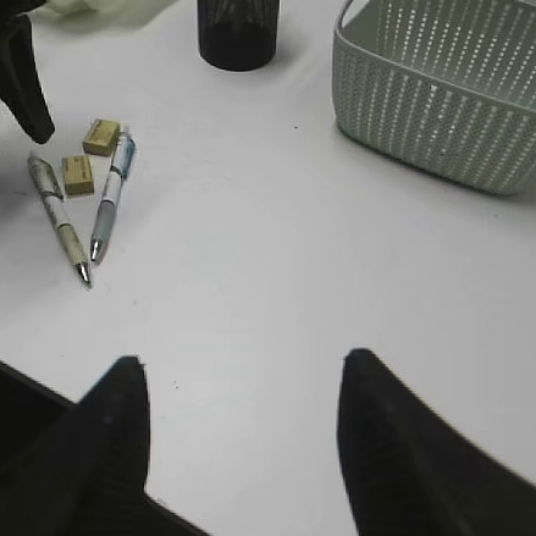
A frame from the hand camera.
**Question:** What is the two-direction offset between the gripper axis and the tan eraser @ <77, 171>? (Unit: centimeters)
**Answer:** 12.5 cm to the left / 5.0 cm down

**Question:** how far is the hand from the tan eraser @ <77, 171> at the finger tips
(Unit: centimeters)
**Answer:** 38.4 cm

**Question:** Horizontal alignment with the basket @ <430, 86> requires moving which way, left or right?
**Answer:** right

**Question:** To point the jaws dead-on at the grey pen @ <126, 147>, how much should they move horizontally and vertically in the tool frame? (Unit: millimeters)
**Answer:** 92 mm to the left / 38 mm down

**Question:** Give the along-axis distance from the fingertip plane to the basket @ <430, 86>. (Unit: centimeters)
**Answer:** 34.5 cm

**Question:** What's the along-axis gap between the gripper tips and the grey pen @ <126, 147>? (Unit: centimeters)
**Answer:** 39.2 cm

